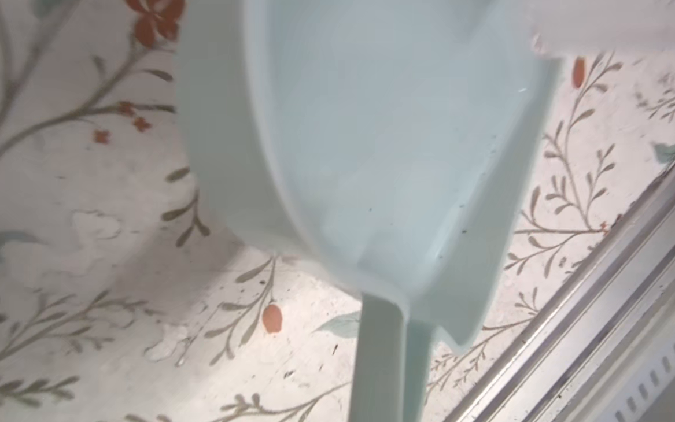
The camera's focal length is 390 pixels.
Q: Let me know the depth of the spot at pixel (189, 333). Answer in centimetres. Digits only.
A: 13.0
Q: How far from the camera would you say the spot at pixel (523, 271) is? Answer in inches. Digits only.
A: 6.8
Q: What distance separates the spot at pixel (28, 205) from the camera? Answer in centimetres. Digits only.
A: 11.0
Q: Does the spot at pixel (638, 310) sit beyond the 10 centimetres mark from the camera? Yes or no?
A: yes
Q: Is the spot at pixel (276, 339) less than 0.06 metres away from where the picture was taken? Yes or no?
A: no
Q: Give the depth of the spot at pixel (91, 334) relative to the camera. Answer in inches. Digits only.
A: 4.7
